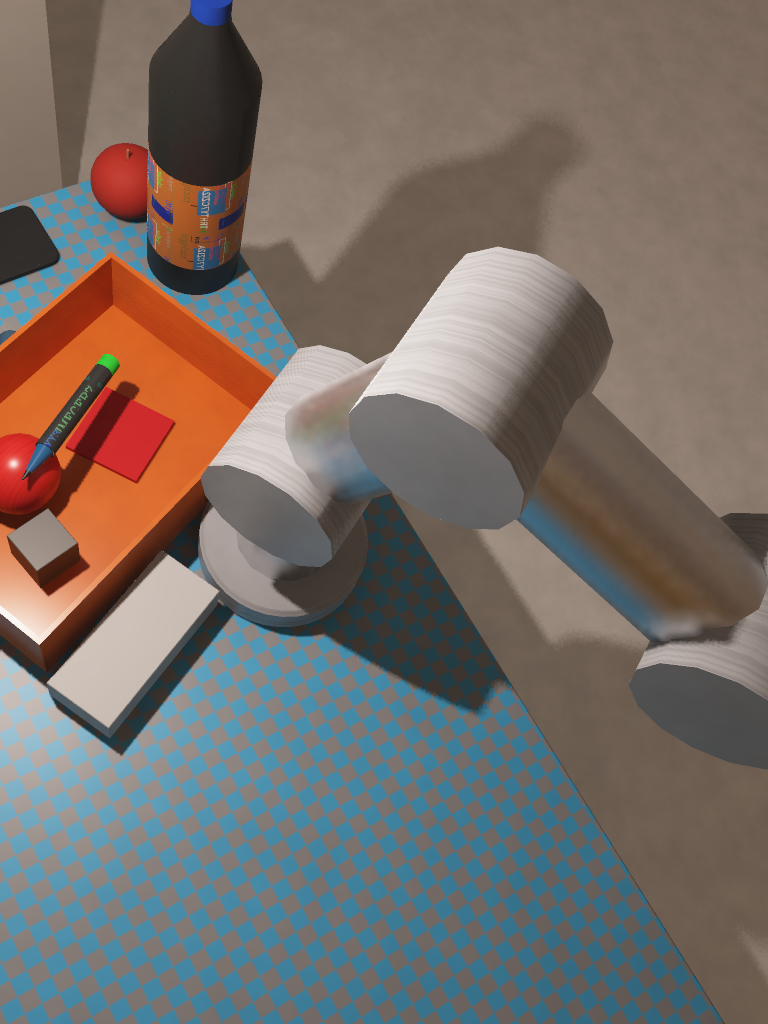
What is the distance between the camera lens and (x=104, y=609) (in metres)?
0.904

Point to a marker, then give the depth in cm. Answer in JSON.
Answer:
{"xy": [72, 412], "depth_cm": 89.5}

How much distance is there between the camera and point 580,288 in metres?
0.611

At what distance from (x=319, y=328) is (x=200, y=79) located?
37.84 inches

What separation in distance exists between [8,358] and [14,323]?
0.092m

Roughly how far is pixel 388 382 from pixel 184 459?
434 mm

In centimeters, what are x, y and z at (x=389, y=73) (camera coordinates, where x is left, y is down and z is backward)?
(-1.0, -81.6, -204.8)

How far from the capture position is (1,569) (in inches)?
35.58

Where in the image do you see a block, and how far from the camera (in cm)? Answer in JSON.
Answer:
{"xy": [133, 643], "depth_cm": 86.8}

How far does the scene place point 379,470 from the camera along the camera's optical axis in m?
0.641

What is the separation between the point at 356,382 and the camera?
0.677 m

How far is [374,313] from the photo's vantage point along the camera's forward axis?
5.974ft

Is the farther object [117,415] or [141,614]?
[117,415]

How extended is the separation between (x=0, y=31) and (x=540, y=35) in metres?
1.202

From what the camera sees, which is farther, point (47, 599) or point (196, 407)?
point (196, 407)

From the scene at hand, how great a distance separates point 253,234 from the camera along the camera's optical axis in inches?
72.32

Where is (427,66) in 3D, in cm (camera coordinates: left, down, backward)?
(-8.2, -84.0, -207.5)

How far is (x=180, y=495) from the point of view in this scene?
88.4 cm

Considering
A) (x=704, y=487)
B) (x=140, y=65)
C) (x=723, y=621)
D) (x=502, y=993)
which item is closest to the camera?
(x=723, y=621)
